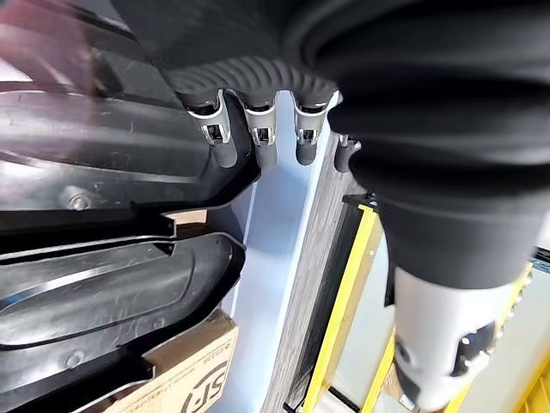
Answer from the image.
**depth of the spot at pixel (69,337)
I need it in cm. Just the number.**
23.0

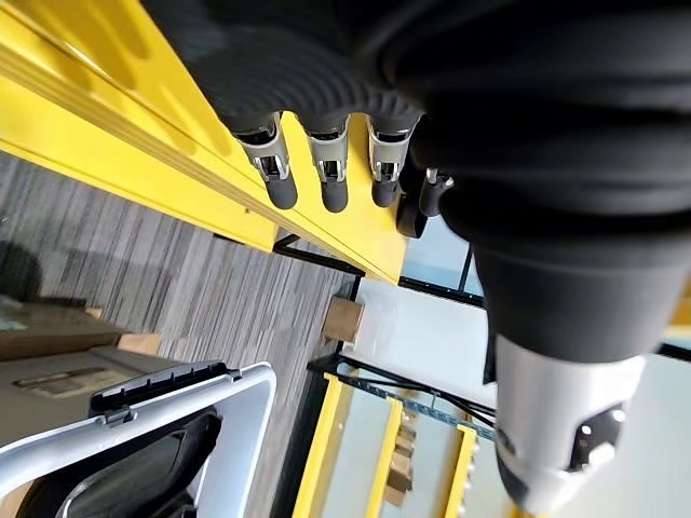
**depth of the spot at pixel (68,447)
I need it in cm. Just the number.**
19.4

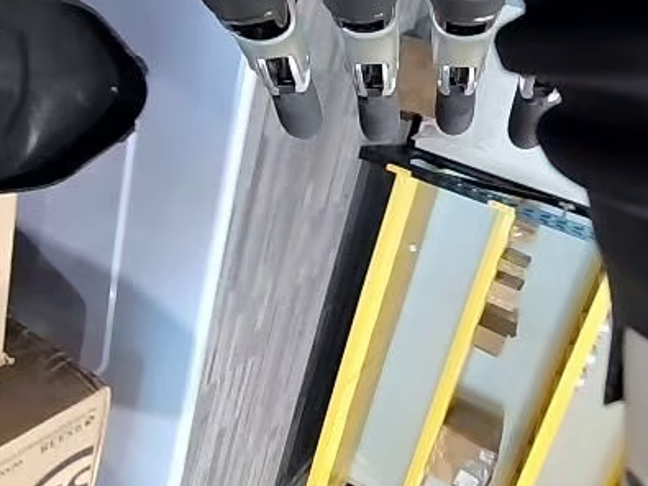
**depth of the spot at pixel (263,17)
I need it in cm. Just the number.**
11.7

